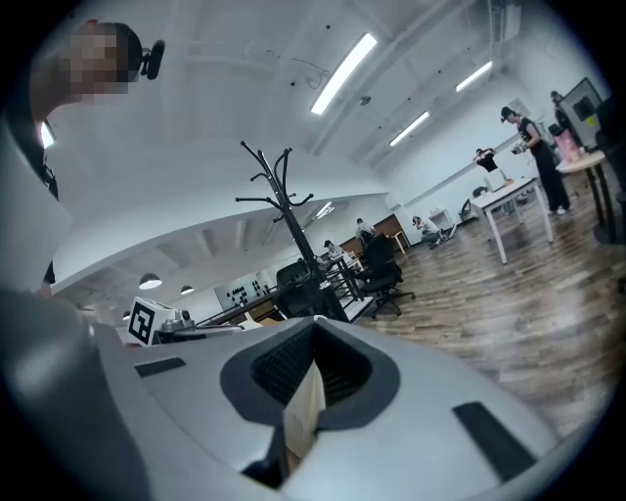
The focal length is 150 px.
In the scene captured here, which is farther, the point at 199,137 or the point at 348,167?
the point at 348,167

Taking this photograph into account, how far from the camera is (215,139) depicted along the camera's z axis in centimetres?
200.1

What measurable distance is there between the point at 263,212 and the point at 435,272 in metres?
2.972

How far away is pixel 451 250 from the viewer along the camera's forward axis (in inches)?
95.40

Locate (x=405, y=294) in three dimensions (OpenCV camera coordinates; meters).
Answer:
(1.268, 0.643, 1.875)

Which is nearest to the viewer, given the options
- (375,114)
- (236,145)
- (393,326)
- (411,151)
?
(393,326)

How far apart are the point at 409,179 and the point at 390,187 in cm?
70.3

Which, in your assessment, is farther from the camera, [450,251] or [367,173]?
[367,173]

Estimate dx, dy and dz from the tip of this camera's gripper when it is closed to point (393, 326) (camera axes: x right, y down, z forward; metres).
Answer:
(0.911, 0.851, 1.394)

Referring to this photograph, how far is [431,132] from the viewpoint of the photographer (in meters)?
2.976

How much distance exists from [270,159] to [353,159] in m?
2.724

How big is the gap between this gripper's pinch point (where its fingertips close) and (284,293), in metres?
1.126

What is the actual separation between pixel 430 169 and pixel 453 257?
3055 millimetres

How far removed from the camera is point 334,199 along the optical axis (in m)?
3.054

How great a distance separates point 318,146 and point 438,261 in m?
3.517

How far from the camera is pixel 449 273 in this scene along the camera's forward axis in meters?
1.771

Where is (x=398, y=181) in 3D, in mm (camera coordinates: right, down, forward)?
(2781, -2268, 4380)

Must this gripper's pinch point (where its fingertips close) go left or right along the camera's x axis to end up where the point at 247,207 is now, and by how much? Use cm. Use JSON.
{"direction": "left", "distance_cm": 95.4}

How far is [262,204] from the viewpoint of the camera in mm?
2095

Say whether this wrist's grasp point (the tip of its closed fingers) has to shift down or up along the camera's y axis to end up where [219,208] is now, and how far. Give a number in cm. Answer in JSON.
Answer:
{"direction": "up", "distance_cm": 58.1}

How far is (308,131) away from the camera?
104.99 inches

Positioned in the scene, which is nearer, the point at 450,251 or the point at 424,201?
the point at 450,251

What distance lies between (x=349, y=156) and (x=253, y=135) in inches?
108.50

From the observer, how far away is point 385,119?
110.11 inches

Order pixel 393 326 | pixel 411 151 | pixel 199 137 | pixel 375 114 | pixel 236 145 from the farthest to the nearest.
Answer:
pixel 411 151 > pixel 375 114 > pixel 236 145 > pixel 199 137 > pixel 393 326

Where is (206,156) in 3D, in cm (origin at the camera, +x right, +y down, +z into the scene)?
(-178.9, -152.2, 187.2)

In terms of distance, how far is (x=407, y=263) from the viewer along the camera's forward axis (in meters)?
3.416
